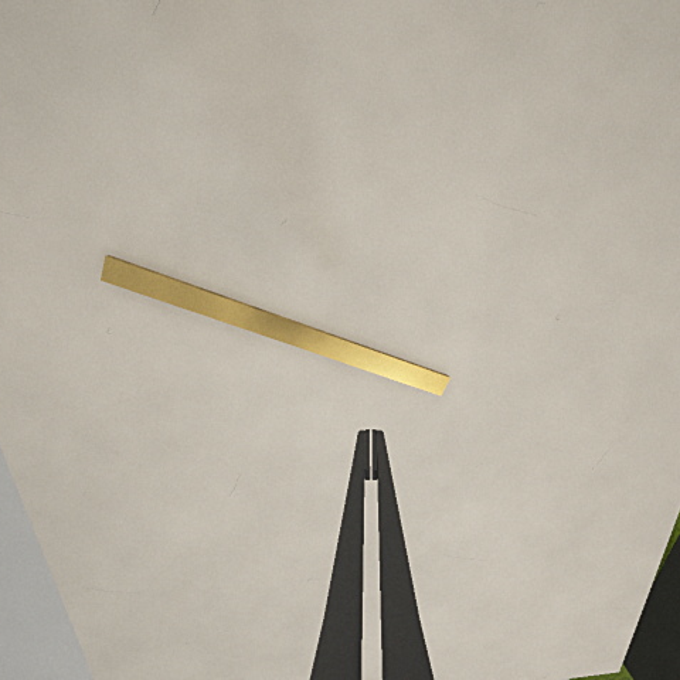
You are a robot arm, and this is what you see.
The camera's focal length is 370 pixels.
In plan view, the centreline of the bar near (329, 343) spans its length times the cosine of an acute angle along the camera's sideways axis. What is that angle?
roughly 21°
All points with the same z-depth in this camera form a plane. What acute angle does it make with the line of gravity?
roughly 70°
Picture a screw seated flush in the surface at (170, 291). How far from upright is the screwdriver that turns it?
roughly 0°
